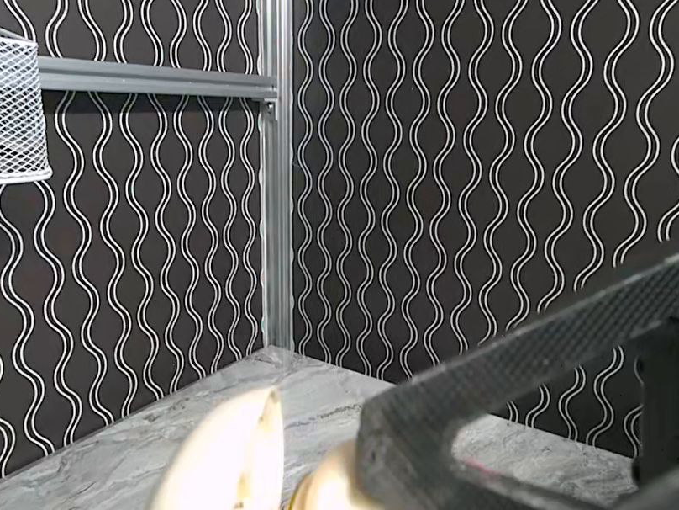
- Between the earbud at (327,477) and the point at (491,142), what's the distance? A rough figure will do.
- Roughly 70 cm.
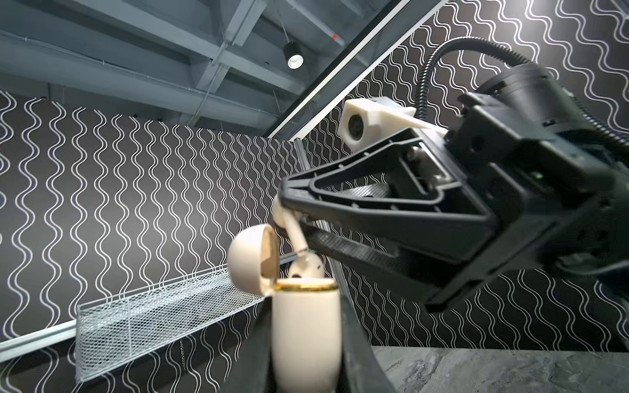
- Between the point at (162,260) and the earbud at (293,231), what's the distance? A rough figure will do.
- Roughly 69 cm.
